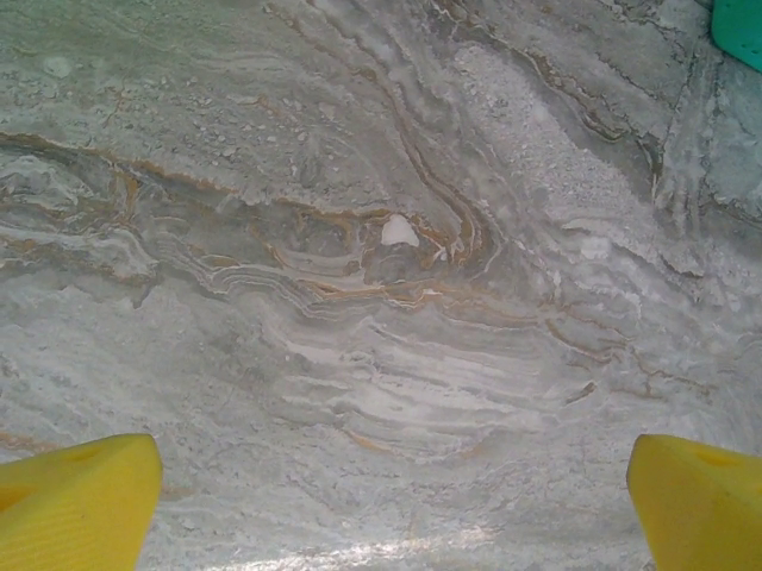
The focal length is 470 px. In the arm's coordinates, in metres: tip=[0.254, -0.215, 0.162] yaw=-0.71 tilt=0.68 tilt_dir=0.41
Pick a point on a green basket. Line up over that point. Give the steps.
Green basket: pixel (734, 26)
Going straight down, the gripper lands at: (293, 400)
Offset right in the picture ≈ 0.299 m
Offset up in the picture ≈ 0.256 m
Picture right, in the arm's axes = (cos(yaw), sin(yaw)) = (cos(-0.71), sin(-0.71)) = (0.758, -0.652)
Picture up, in the arm's axes = (-sin(yaw), cos(yaw)) = (0.652, 0.758)
Move = offset right × picture right + offset up × picture up = 0.299 × (0.758, -0.652) + 0.256 × (0.652, 0.758) = (0.394, -0.001) m
Goal = tip + move = (0.254, -0.215) + (0.394, -0.001) = (0.648, -0.216) m
Distance to move = √(0.394² + (-0.001)²) = 0.394 m
Lined up to begin with (within 0.02 m)? 0.394 ≥ 0.02, so no
